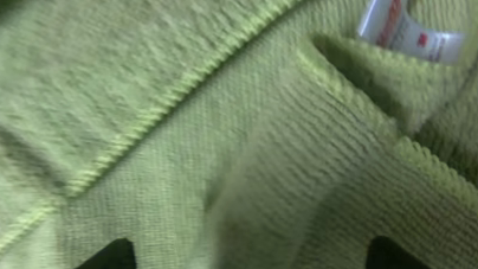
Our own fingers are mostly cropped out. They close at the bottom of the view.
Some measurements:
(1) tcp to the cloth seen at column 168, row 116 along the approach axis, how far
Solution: 4.0 cm
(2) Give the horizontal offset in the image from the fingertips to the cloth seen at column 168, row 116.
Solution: left 2.5 cm
